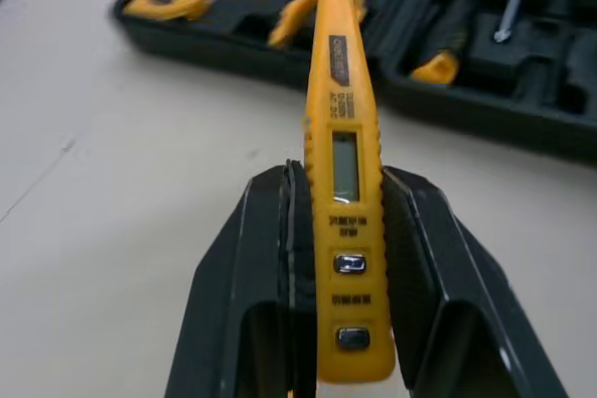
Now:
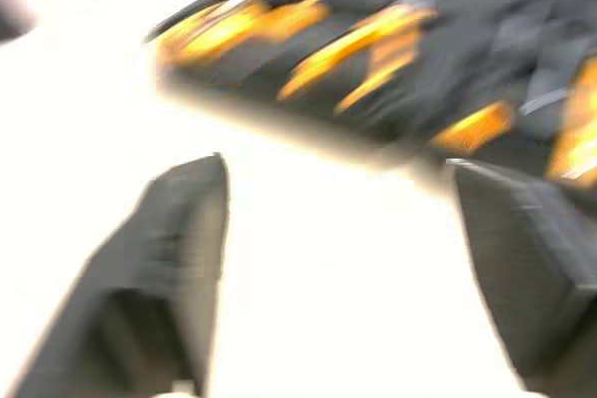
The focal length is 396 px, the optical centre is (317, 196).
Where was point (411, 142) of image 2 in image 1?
hidden
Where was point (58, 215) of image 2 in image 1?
[34, 232]
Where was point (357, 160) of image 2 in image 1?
hidden
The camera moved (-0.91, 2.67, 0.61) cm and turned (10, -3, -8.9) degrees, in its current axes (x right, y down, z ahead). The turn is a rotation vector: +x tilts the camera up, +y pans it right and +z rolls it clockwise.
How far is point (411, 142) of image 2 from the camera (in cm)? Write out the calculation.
Match in image 1: hidden, so can't triangulate
Depth: about 21.4 cm
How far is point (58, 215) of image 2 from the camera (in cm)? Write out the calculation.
Match in image 1: (34, 232)
Lens distortion: small
With the camera's turn undone = (34, 232) rotated by (-10, 3, 8.9) degrees = (51, 258)
Disparity in y = 258 - 215 = 43 px
Pixels from centre = 258 - 196 = 62 px
Depth = (focal length * move down - pixels from centre * move ahead) / disparity = (396 * 2.67 - 62 * 0.61) / 43 = (1057.32 - 37.82) / 43 = 1019.5 / 43 = 23.7 cm
